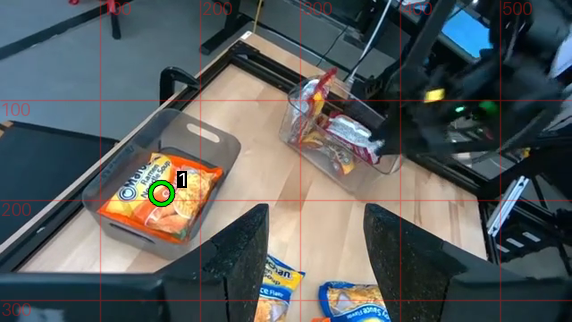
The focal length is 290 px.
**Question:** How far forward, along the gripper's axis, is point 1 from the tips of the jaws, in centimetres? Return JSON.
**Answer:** {"result_cm": 26.5}

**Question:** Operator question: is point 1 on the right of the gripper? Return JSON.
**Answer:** {"result": false}

